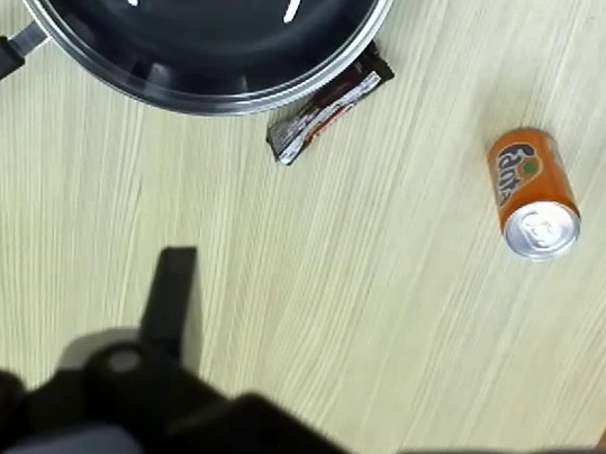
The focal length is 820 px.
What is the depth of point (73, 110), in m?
0.712
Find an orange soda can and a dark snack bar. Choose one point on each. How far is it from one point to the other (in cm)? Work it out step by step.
Orange soda can: pixel (526, 171), depth ≈ 61.9 cm
Dark snack bar: pixel (367, 72), depth ≈ 63.1 cm
Gap across the image ≈ 14.1 cm
Depth gap = 63.1 − 61.9 = 1.2 cm
Straight-line distance = √(gap across the image² + depth gap²) = √(14.1² + 1.2²) = 14.2 cm
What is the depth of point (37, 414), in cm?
10.8
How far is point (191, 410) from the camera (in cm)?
10.0
